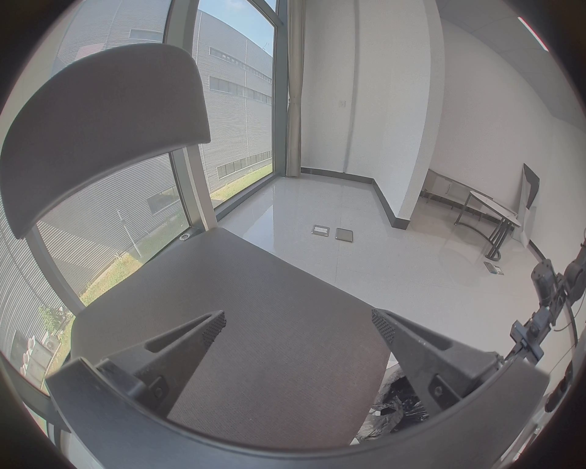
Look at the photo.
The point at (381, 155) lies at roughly 1.765 m from the camera.
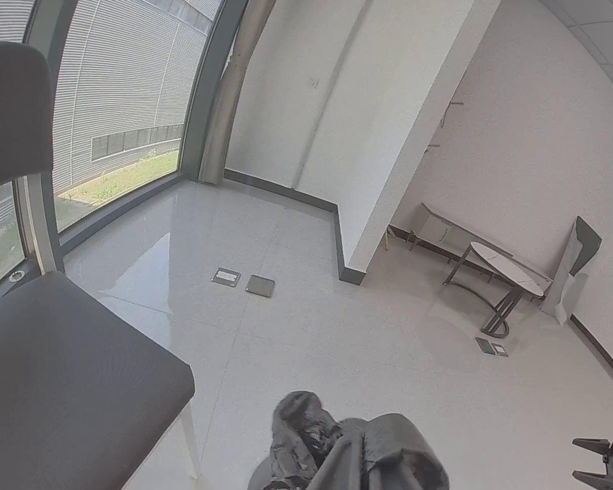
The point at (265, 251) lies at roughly 1.546 m from the camera.
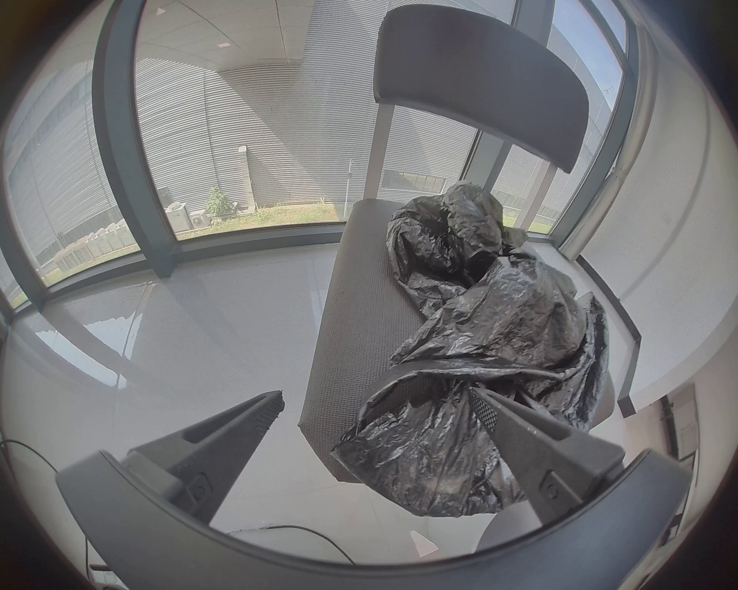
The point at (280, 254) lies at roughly 0.805 m from the camera.
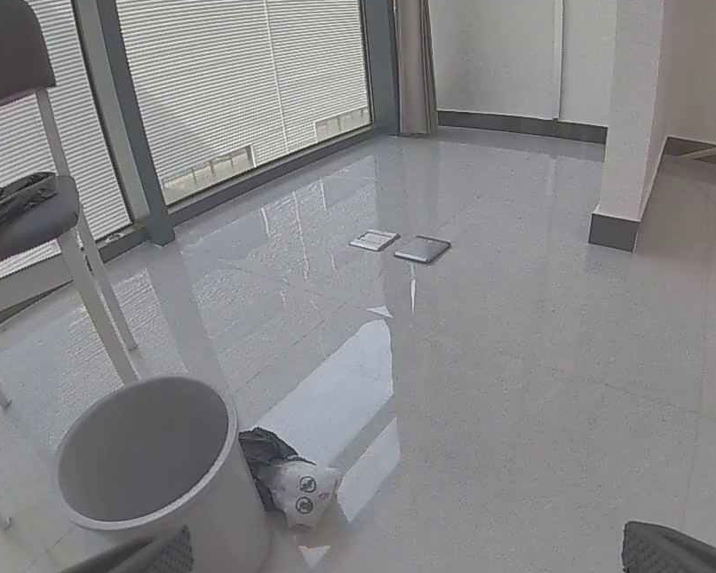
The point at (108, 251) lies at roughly 1.477 m from the camera.
